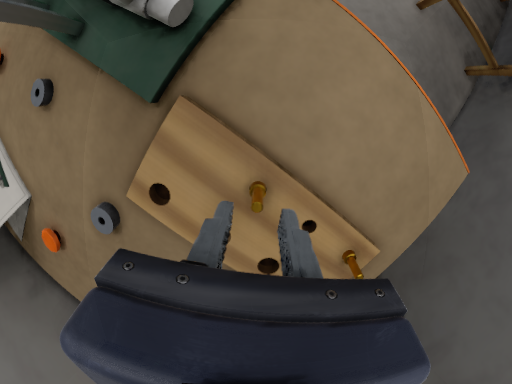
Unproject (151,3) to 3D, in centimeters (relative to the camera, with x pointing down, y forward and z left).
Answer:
(-15.5, 12.0, 8.6)

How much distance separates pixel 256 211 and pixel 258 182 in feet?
0.136

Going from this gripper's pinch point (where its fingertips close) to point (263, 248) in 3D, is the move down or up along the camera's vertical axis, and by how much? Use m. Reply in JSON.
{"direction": "down", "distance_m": 0.045}

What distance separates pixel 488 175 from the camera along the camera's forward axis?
57.6 centimetres

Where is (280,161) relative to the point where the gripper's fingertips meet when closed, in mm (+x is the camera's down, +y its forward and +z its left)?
(-50, 66, -26)

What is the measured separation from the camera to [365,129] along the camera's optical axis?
0.695ft

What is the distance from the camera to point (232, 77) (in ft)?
0.648

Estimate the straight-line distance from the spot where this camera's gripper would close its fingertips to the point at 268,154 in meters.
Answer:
0.086

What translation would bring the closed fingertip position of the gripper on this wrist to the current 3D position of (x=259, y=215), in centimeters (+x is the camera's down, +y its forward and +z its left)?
(0.6, 6.5, -0.4)

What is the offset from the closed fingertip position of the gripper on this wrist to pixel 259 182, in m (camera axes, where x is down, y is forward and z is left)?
(-0.028, 0.050, -0.003)

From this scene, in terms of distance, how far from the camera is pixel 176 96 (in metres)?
0.205

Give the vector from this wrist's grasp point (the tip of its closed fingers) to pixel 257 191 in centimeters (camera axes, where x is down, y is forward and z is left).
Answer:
(-1.9, 3.5, -0.1)

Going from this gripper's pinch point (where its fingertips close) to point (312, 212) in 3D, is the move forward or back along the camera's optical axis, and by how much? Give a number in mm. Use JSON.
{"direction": "forward", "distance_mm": 62}

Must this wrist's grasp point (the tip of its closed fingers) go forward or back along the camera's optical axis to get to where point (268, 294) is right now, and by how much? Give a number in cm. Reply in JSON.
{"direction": "back", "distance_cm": 9.7}

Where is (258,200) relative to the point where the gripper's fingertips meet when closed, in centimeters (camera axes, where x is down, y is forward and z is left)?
(-1.1, 1.7, -0.2)

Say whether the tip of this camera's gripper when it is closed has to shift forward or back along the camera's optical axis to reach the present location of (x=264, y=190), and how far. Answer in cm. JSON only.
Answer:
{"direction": "forward", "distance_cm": 4.5}

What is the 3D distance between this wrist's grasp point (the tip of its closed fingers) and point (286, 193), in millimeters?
65

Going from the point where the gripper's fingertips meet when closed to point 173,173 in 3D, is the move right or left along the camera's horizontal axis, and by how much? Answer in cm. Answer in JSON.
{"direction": "left", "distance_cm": 8.4}
